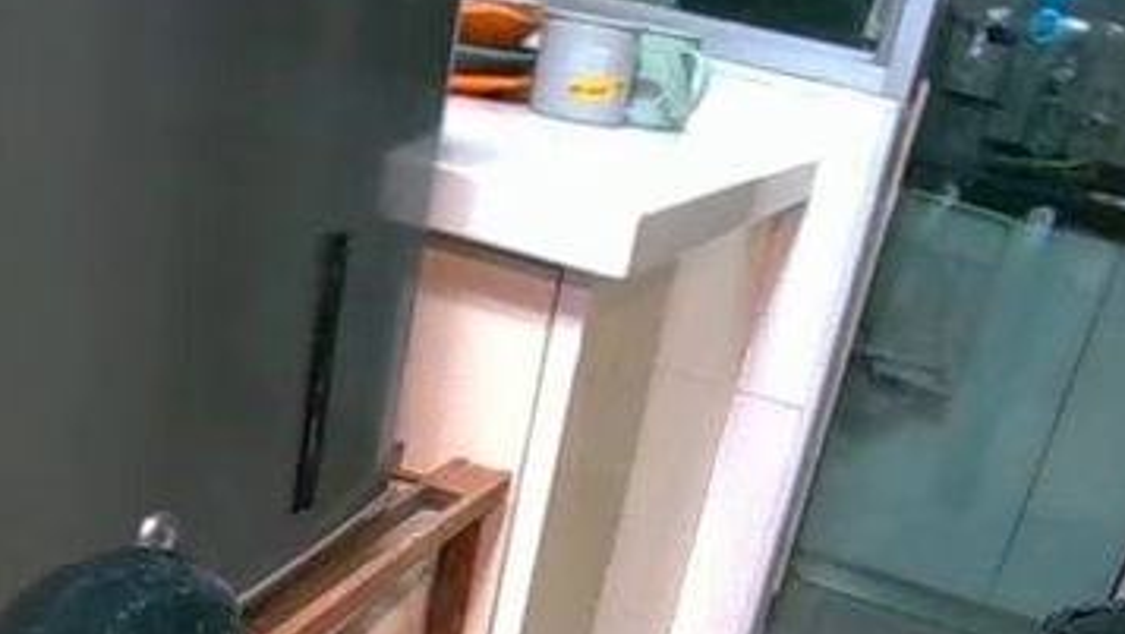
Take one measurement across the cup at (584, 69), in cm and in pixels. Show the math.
Actual size ≈ 7.4 cm
Edge pixels: (538, 60), (630, 78)
Apparent size = √((630 − 538)² + (78 − 60)²) = 94 px
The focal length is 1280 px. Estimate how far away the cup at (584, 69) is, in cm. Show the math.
Depth = focal length × actual size / apparent size = 1280 × 7.4 / 94 = 100.8 cm
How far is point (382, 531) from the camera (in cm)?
66.5
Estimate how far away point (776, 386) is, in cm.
118.5
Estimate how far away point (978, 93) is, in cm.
118.5
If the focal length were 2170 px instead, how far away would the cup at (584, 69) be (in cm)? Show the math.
Depth = focal length × actual size / apparent size = 2170 × 7.4 / 94 = 170.8 cm
